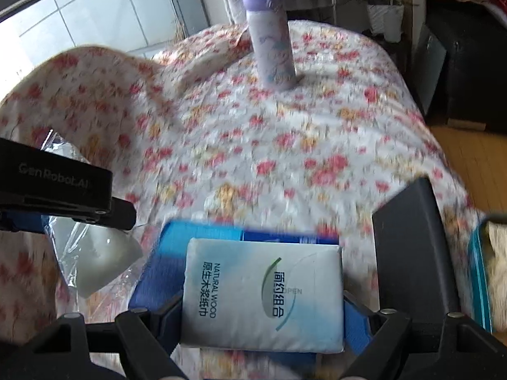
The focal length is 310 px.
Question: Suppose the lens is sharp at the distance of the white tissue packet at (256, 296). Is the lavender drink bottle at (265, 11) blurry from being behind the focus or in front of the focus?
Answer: behind the focus

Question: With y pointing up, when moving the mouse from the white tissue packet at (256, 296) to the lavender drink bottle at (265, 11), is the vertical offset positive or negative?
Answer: positive

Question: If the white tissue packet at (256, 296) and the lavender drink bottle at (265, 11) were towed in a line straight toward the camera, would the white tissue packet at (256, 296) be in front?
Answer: yes

